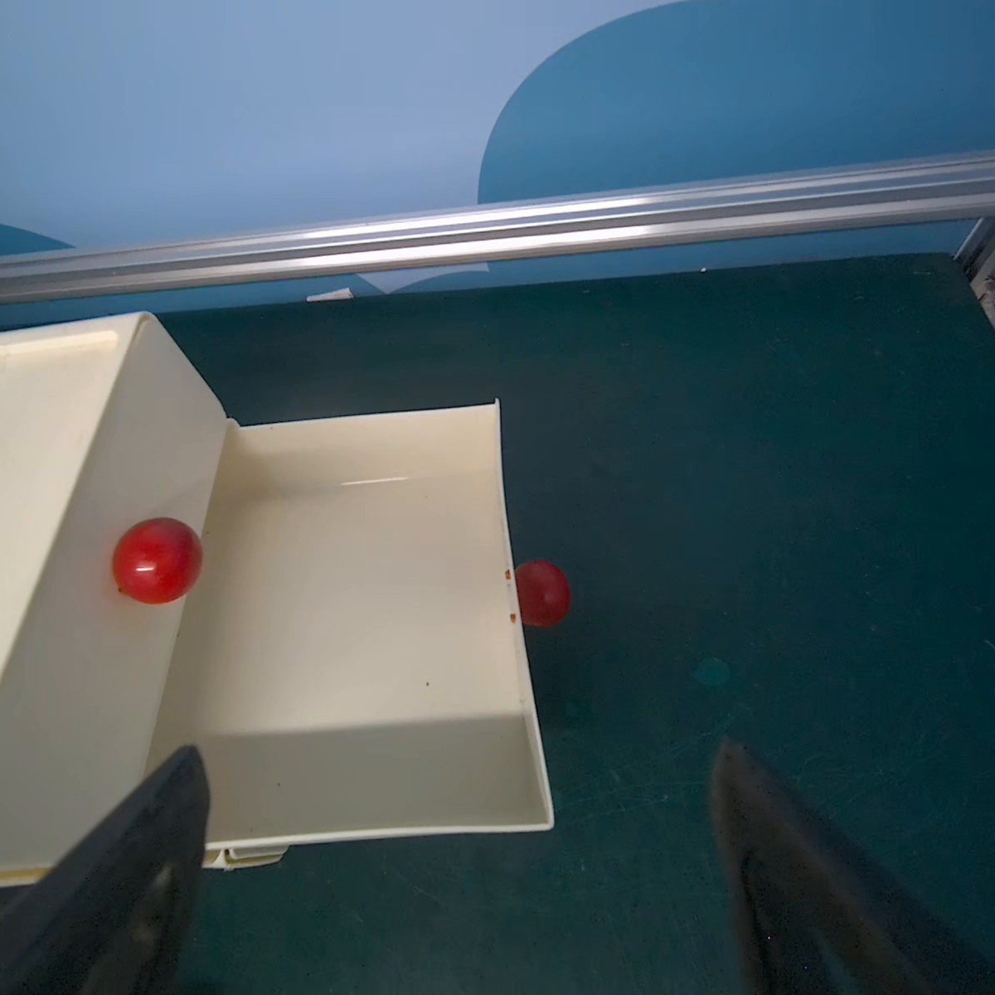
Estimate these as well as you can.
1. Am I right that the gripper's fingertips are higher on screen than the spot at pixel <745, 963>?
Yep.
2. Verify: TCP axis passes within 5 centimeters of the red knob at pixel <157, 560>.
Nope.
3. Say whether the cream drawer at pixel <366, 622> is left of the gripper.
Yep.
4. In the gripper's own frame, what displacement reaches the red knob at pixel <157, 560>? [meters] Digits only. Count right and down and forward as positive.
-0.114, 0.038, 0.115
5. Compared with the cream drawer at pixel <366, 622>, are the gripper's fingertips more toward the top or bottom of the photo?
Bottom.
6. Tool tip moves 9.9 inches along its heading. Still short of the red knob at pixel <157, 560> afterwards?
Nope.
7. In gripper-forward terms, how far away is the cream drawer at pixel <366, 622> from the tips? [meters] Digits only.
0.173
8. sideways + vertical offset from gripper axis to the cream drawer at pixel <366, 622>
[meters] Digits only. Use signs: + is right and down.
-0.045, 0.116
